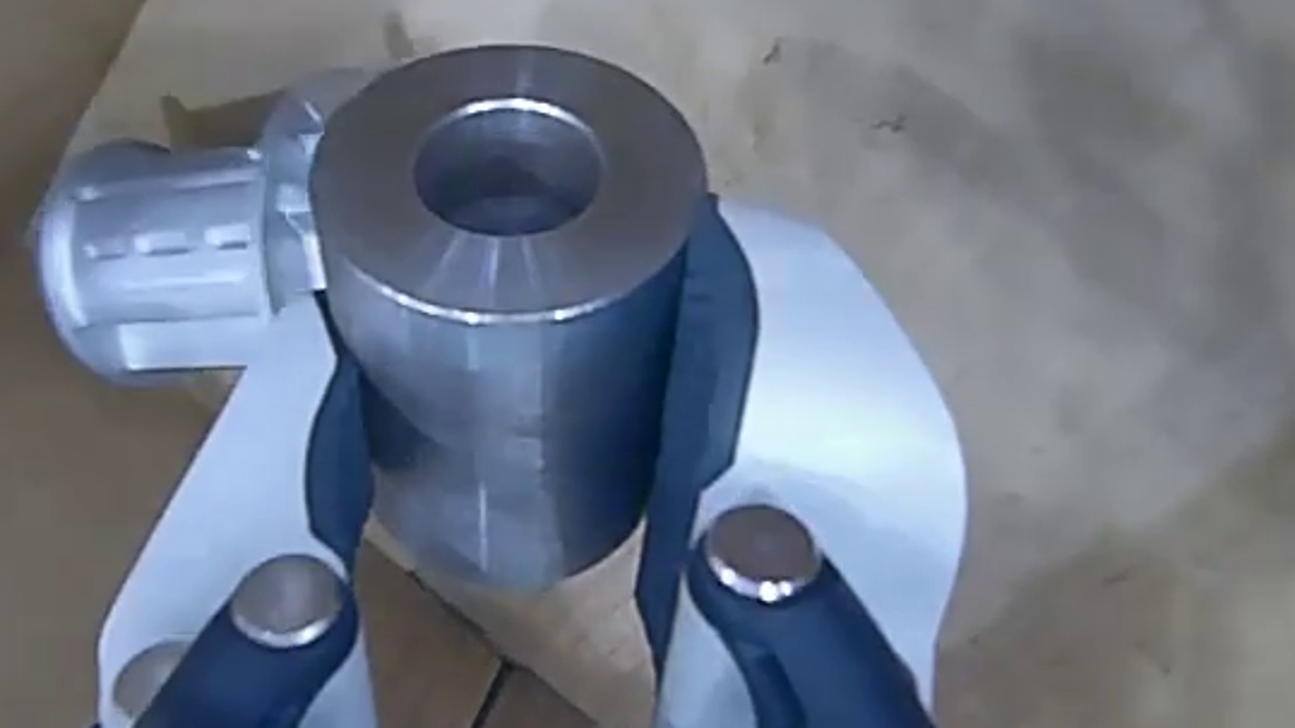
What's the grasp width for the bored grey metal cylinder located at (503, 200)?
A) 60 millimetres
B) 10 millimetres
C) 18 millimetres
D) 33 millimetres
D) 33 millimetres
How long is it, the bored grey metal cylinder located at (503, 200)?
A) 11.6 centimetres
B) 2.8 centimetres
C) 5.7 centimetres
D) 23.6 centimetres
C) 5.7 centimetres
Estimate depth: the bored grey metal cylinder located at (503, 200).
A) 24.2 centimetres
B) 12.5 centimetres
B) 12.5 centimetres
